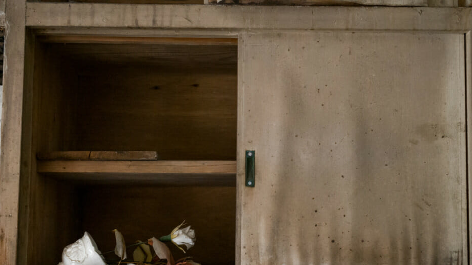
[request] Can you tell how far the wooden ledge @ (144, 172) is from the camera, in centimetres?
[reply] 115.8
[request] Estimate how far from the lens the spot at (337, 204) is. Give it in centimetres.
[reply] 113.6
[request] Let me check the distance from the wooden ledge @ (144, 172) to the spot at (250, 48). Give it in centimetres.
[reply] 34.7
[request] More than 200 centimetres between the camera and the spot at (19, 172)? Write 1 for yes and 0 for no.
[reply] 0
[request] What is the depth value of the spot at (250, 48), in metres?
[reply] 1.147
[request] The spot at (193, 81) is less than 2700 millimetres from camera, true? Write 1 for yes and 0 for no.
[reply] 1
